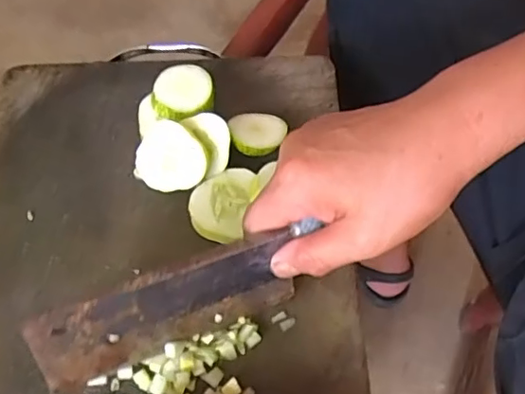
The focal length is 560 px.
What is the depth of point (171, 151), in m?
0.398
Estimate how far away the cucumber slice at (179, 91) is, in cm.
42.1
